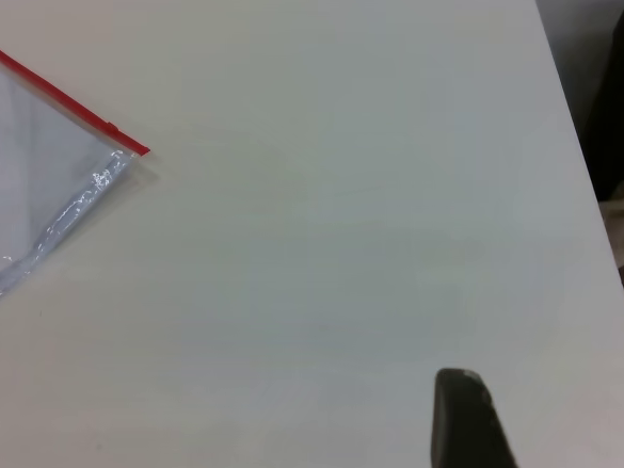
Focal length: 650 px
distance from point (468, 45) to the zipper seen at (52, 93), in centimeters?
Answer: My estimate is 40.8 cm.
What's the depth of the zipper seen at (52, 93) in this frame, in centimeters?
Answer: That's 60.6 cm.
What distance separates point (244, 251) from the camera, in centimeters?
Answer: Roughly 53.2 cm from the viewpoint.
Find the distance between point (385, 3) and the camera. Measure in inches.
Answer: 27.3 in.
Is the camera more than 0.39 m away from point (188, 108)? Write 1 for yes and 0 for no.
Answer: 1
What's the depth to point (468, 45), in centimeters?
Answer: Depth: 66.6 cm.
